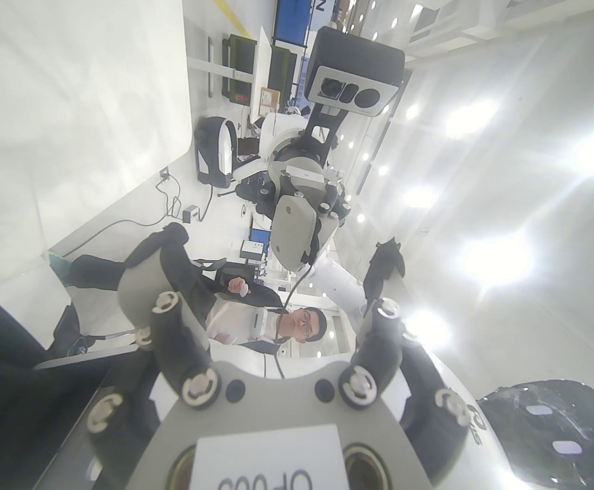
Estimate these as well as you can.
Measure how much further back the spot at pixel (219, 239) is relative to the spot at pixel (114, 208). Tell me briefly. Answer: 2.41 meters more distance.
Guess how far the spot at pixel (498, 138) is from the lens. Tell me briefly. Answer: Roughly 3.34 meters.
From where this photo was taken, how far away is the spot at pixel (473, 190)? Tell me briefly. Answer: Around 3.57 meters.
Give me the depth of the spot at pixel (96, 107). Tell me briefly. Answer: 0.24 meters or so.
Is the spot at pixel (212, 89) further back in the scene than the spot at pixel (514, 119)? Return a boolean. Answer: False
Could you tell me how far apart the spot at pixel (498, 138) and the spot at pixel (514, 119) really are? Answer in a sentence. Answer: My estimate is 0.28 meters.
